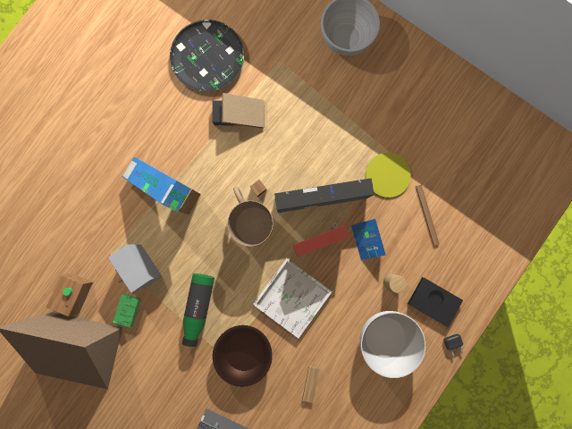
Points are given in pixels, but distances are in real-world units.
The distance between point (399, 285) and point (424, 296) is 77mm.
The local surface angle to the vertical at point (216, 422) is 1 degree.
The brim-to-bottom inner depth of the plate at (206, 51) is 11mm.
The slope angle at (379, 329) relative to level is 0 degrees.
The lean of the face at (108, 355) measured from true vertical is 0 degrees.
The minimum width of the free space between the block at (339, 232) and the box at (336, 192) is 49mm.
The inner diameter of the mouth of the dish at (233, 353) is 111mm.
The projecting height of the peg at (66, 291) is 8mm.
